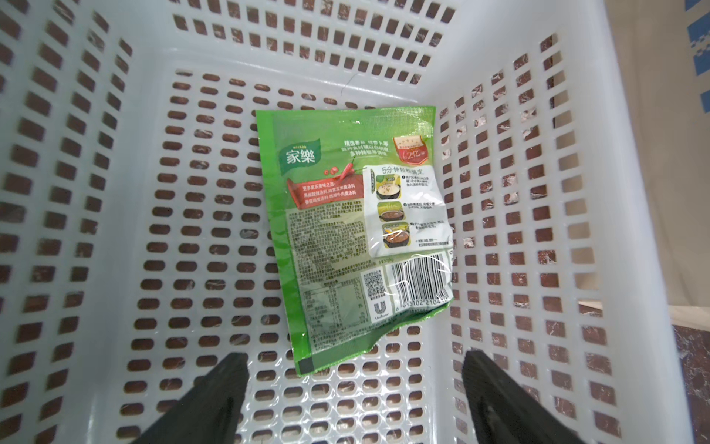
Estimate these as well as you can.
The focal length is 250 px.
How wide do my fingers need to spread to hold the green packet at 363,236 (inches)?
4.4 inches

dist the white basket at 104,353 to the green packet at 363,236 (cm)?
14.3 centimetres

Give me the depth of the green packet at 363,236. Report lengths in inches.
6.1 inches

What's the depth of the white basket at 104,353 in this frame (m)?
0.122 metres

